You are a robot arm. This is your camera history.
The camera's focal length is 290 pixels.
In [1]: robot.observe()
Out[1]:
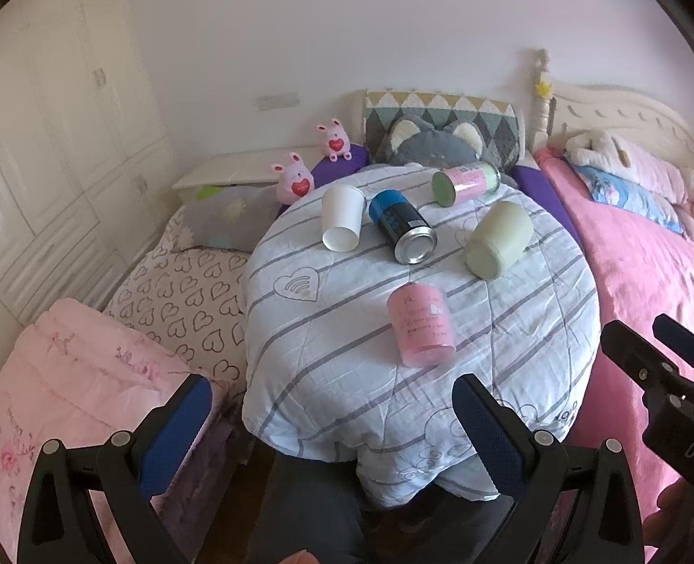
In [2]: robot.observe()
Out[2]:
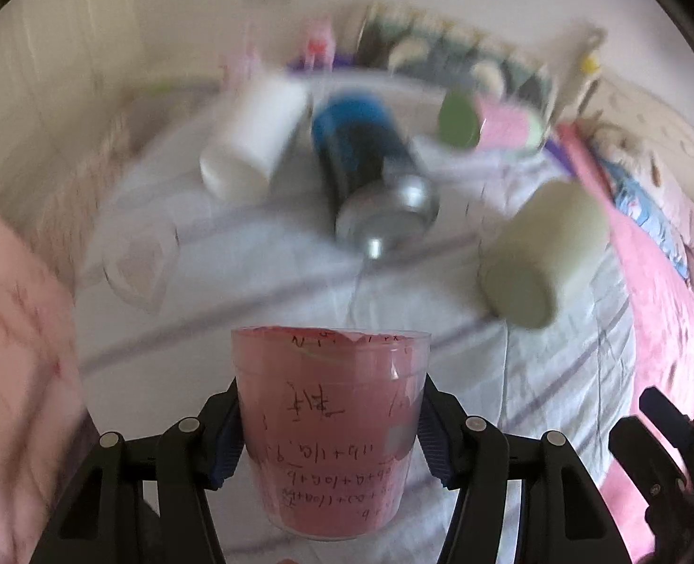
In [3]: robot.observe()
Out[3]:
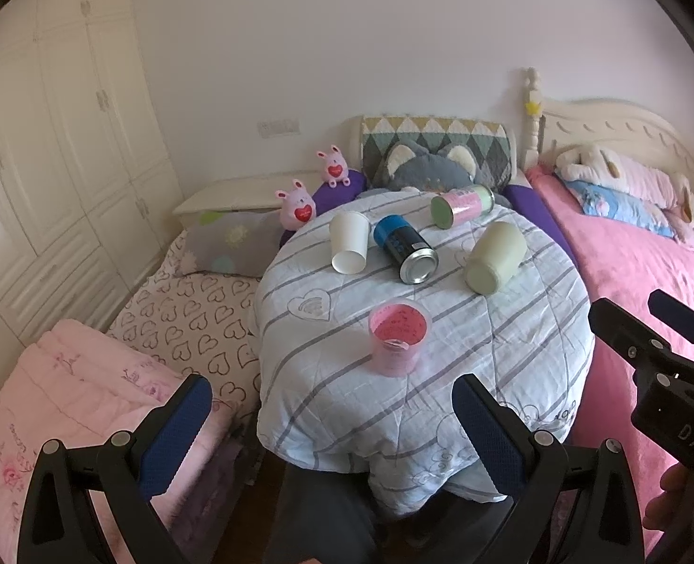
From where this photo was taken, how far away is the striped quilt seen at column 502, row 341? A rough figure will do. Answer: Around 32 centimetres
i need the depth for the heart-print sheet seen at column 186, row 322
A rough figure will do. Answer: Around 101 centimetres
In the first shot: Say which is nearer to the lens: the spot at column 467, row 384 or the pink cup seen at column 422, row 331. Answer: The spot at column 467, row 384
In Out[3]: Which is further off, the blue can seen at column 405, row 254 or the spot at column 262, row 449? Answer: The spot at column 262, row 449
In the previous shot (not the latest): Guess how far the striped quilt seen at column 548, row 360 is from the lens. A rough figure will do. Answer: Around 16 centimetres
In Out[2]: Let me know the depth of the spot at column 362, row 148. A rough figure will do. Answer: Around 16 centimetres
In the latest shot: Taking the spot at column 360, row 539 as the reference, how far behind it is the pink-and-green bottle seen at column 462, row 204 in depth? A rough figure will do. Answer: Around 19 centimetres
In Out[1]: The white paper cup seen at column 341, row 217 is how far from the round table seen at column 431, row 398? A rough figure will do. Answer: Around 26 centimetres
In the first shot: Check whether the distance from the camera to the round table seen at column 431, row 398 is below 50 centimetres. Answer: Yes
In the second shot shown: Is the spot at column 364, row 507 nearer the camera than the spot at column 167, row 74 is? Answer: Yes
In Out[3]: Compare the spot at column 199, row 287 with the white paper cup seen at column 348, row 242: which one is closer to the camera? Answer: The white paper cup seen at column 348, row 242
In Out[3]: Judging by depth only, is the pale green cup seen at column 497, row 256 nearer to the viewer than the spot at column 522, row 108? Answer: Yes
